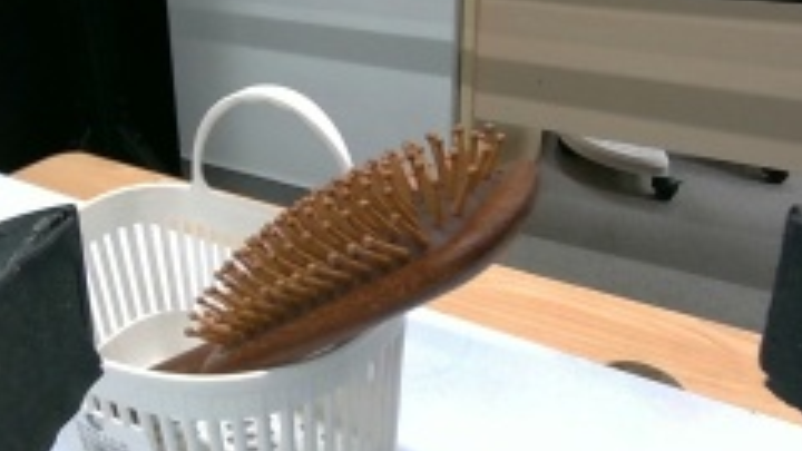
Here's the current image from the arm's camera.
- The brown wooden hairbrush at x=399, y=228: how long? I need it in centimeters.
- around 12.4 cm
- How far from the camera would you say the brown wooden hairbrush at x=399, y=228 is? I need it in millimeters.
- Somewhere near 197 mm.
